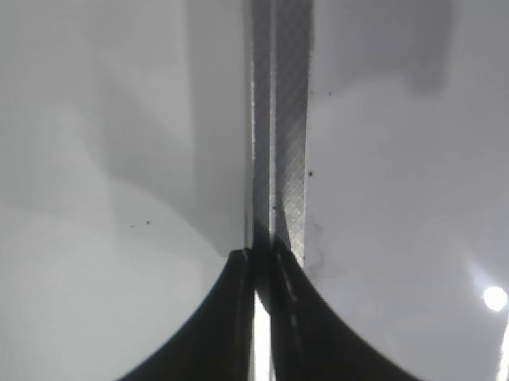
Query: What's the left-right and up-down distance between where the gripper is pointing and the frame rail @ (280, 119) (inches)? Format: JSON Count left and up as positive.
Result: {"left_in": -0.2, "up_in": 2.0}
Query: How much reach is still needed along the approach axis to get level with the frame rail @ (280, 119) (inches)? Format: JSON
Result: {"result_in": 0.5}
